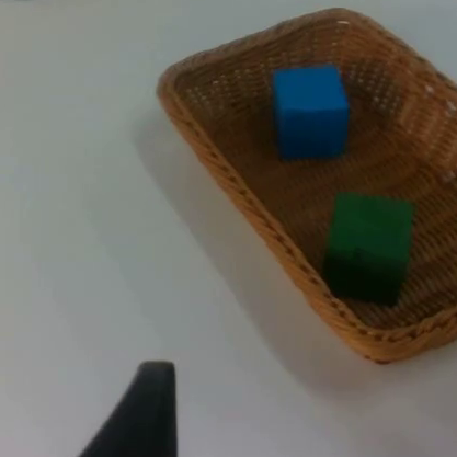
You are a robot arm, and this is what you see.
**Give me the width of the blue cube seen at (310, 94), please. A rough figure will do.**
5 centimetres

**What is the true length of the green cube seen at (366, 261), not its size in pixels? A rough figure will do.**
7 centimetres

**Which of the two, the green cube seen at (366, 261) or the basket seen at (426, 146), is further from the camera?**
the basket

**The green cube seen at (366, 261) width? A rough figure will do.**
5 centimetres

